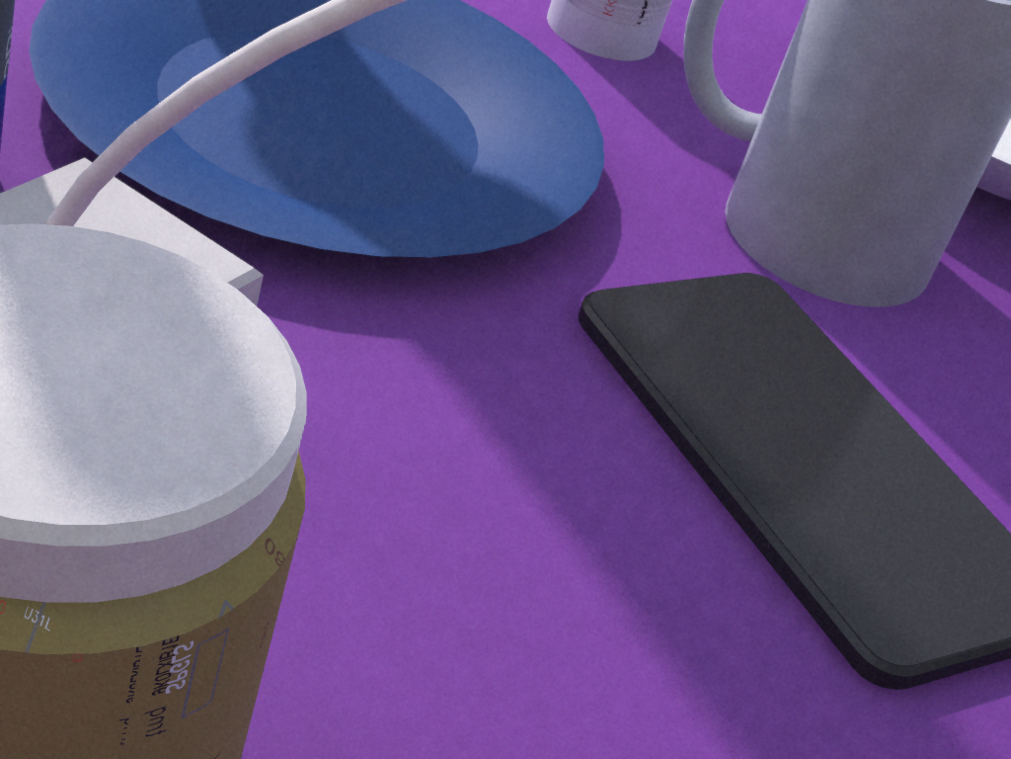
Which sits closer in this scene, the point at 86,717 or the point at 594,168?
the point at 86,717

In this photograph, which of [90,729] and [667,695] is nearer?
[90,729]

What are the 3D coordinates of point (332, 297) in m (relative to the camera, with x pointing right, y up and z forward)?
(-0.050, 0.024, 0.503)

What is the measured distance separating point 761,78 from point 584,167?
0.15 m

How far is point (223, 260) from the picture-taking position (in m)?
0.46

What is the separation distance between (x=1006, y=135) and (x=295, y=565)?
404mm

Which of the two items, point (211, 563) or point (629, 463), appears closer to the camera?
point (211, 563)

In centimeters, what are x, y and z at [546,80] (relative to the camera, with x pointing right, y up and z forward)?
(1.4, 10.5, 61.1)

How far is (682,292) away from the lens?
0.54m

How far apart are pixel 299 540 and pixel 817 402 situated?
17.0 cm

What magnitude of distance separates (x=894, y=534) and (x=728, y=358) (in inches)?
3.03

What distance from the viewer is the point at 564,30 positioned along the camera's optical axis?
67.0 centimetres

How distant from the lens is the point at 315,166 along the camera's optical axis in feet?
1.80

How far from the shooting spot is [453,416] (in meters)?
0.47

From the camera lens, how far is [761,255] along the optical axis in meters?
0.58

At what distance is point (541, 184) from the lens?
55.9cm

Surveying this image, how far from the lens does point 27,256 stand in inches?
10.77
